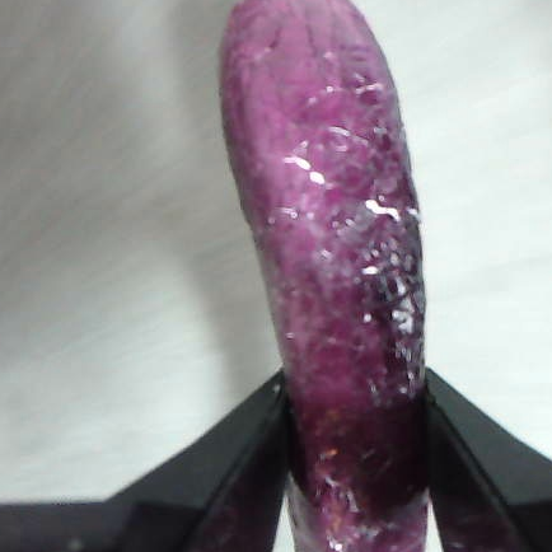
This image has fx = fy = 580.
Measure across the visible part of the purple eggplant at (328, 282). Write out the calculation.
Real span ≈ 2.7 cm
Opposite edges: (269, 292), (420, 267)
Apparent span = √((420 − 269)² + (292 − 267)²) = 153 px
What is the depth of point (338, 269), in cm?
9.5
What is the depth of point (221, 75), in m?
0.096
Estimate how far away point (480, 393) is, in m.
0.248
